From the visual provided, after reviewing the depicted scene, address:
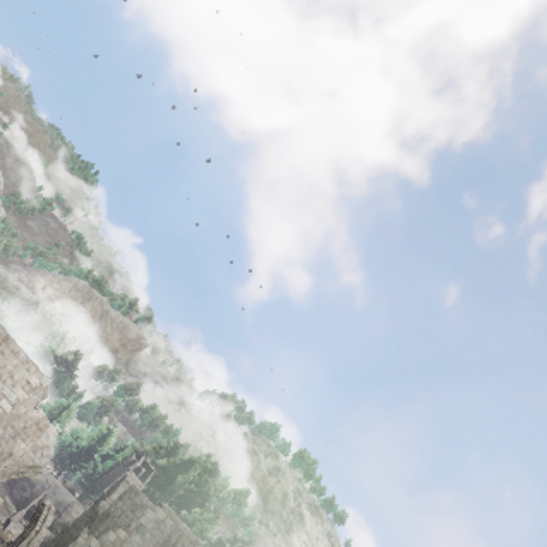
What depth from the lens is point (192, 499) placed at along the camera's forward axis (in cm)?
7188

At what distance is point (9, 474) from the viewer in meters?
27.0

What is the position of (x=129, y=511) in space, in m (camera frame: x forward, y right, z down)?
(33.68, -9.01, 15.04)

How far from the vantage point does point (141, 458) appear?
225 ft

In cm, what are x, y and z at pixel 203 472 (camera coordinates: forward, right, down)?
(7406, -963, 2760)

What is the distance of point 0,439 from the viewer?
27462 millimetres

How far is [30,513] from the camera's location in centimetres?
5788

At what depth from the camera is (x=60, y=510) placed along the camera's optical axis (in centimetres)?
5704

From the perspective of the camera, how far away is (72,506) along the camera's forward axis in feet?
188

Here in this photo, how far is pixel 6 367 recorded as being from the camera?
28.3m

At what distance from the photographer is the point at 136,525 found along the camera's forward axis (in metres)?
28.6
